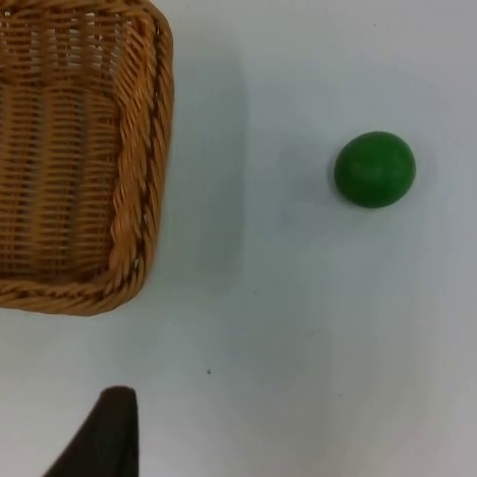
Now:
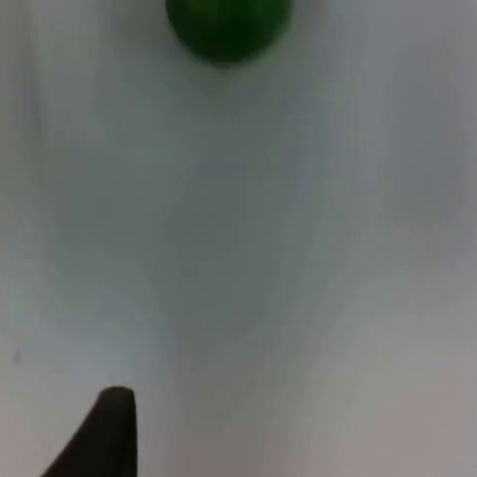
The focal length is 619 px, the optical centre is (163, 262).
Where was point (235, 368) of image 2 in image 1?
[366, 410]
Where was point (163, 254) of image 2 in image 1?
[317, 321]
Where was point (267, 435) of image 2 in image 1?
[389, 466]
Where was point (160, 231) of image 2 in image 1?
[316, 306]
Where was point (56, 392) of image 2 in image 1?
[233, 408]
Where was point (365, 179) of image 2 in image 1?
[460, 291]
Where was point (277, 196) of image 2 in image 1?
[399, 293]
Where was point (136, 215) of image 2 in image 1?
[300, 294]
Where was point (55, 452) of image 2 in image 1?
[227, 454]
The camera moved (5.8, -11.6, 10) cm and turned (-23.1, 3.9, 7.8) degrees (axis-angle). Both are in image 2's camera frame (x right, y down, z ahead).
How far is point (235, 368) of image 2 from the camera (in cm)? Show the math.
Match in image 1: (366, 410)
Lens distortion: small
With the camera's turn undone = (366, 410) rotated by (23.1, -3.9, -7.8) degrees = (320, 131)
Shift in y = 131 − 368 = -237 px
Pixels from centre = 131 − 262 = -131 px
Depth = (focal length × move down − pixels from centre × move ahead) / shift = (619 × (-11.6) − (-131) × 10) / (-237) = (-7180.4 − (-1310)) / (-237) = -5870.4 / (-237) = 24.8 cm
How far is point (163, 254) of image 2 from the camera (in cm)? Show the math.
Match in image 1: (317, 321)
Lens distortion: small
With the camera's turn undone = (317, 321) rotated by (23.1, -3.9, -7.8) degrees = (268, 47)
Shift in y = 47 − 254 = -207 px
Pixels from centre = 47 − 262 = -215 px
Depth = (focal length × move down − pixels from centre × move ahead) / shift = (619 × (-11.6) − (-215) × 10) / (-207) = (-7180.4 − (-2150)) / (-207) = -5030.4 / (-207) = 24.3 cm
